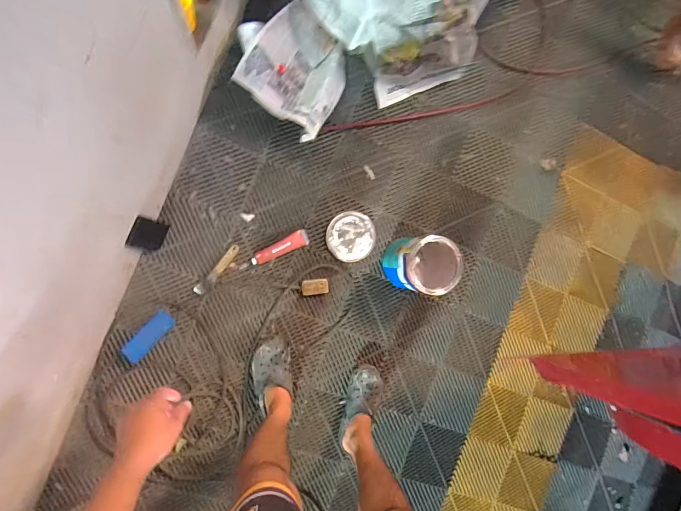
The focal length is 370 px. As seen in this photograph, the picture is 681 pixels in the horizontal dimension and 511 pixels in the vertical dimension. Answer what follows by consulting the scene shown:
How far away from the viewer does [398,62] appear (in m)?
1.020

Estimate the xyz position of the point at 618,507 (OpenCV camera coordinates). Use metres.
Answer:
(0.996, 0.902, 1.326)

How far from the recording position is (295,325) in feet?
3.655

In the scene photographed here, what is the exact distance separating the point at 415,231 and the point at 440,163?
0.228 meters

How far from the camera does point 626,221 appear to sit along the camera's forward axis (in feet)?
4.221

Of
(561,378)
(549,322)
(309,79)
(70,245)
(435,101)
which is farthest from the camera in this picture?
(549,322)

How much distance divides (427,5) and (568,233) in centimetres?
87.5

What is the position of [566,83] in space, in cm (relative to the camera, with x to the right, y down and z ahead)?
(72.5, -55.3, 119.0)

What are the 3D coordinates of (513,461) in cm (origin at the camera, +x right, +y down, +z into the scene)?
(59.7, 71.1, 127.9)

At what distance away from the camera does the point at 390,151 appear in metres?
1.128

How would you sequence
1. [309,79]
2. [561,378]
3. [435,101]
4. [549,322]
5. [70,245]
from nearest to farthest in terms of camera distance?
[70,245]
[561,378]
[309,79]
[435,101]
[549,322]

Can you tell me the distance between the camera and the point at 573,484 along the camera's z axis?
1314 millimetres

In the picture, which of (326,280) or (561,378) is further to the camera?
(326,280)

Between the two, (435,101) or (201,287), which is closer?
(201,287)

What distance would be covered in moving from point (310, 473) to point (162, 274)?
2.461ft

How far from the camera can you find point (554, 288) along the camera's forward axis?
1.300m

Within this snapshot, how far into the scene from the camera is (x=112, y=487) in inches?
16.78

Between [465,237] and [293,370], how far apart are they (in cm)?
69.3

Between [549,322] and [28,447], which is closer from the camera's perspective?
[28,447]

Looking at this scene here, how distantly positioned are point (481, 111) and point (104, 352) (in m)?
1.304

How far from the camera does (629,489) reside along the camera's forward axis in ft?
4.384

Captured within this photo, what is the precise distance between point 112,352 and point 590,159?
161.3 cm

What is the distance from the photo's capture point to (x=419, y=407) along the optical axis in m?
1.219
